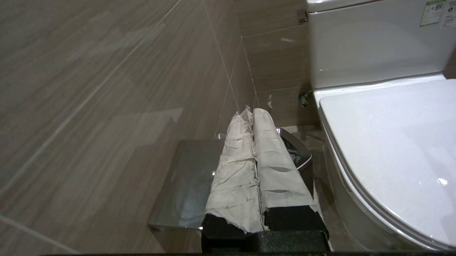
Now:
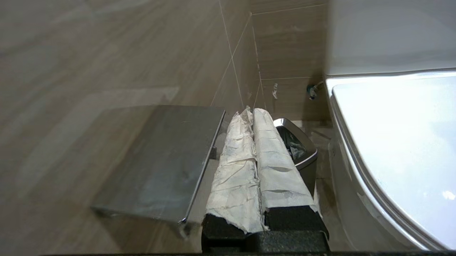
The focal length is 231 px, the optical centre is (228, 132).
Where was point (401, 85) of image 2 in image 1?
[378, 94]
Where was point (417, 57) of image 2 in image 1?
[389, 68]
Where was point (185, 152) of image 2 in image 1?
[209, 178]
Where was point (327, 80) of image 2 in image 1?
[315, 92]
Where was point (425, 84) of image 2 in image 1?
[397, 91]
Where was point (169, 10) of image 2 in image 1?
[182, 64]
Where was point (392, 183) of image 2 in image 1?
[373, 181]
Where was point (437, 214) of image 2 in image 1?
[409, 204]
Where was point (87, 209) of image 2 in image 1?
[146, 226]
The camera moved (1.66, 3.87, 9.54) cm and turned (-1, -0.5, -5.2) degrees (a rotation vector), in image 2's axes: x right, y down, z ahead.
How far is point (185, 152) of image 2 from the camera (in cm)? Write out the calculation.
In image 1: (209, 178)
Lens distortion: small
Corrected for the turn = (209, 178) rotated by (1, 0.5, 5.2) degrees = (207, 172)
Shift in x = 207 − 185 = 22 px
Pixels from centre = 207 − 228 = -21 px
Depth = (focal length × move right − pixels from centre × move ahead) ÷ shift = (231 × 1.66 − (-21) × 9.54) ÷ 22 = (383.46 − (-200.34)) ÷ 22 = 583.8 ÷ 22 = 26.5 cm
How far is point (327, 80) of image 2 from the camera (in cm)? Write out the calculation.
In image 1: (315, 92)
Lens distortion: small
Corrected for the turn = (315, 92) rotated by (1, 0.5, 5.2) degrees = (321, 96)
Shift in y = 96 − 80 = 16 px
Pixels from centre = 96 − 132 = -36 px
Depth = (focal length × move down − pixels from centre × move ahead) ÷ shift = (231 × 3.87 − (-36) × 9.54) ÷ 16 = (893.97 − (-343.44)) ÷ 16 = 1237.41 ÷ 16 = 77.3 cm
